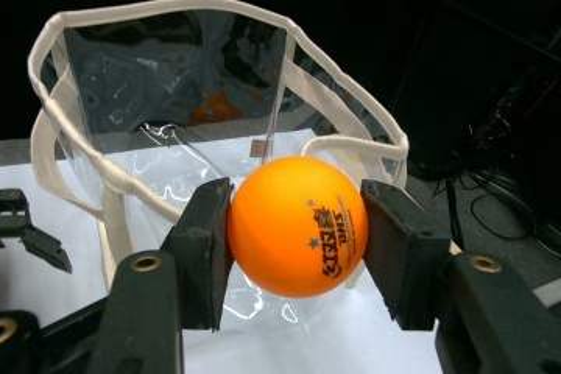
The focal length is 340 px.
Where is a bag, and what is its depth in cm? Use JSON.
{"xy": [190, 89], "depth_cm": 39.3}
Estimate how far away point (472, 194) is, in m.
1.57
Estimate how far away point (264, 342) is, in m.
0.32
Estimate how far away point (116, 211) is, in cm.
15.6
